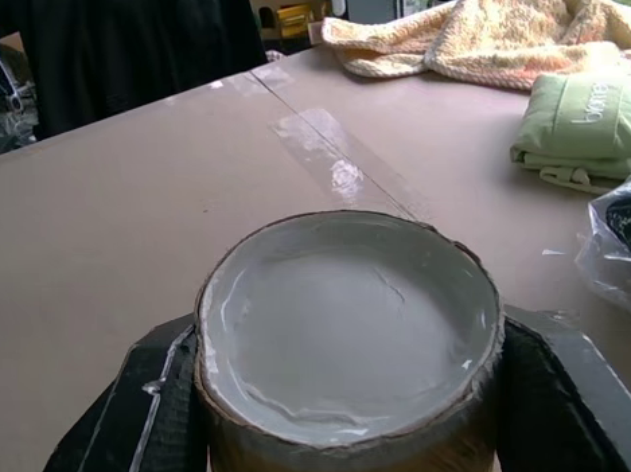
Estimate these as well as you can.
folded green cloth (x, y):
(579, 127)
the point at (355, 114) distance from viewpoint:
50.3 cm
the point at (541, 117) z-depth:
38.7 cm
